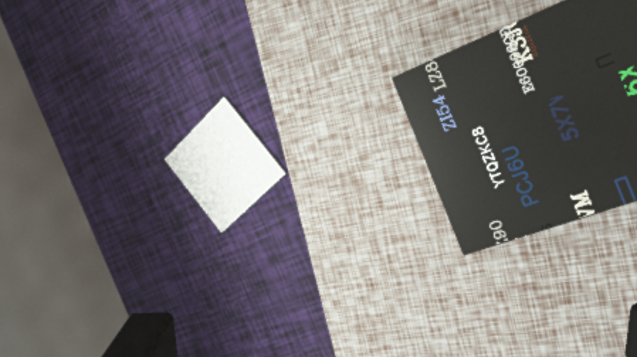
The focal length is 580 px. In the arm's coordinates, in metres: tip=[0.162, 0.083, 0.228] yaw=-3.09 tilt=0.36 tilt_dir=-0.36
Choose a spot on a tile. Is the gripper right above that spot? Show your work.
Tile: pixel (224, 165)
Where the gripper would land: (499, 172)
Offset right in the picture ≈ -0.205 m
Offset up in the picture ≈ -0.002 m
Picture right, in the arm's axes = (cos(yaw), sin(yaw)) = (cos(-3.09), sin(-3.09)) = (-0.999, -0.052)
Picture up, in the arm's axes = (-sin(yaw), cos(yaw)) = (0.052, -0.999)
Move = offset right × picture right + offset up × picture up = -0.205 × (-0.999, -0.052) + (-0.002) × (0.052, -0.999) = (0.205, 0.013) m
New position = tip + move = (0.162, 0.083) + (0.205, 0.013) = (0.367, 0.096) m
Length of the move = √(0.205² + 0.013²) = 0.205 m
Lined up (within 0.02 m)? 0.205 ≥ 0.02, so no
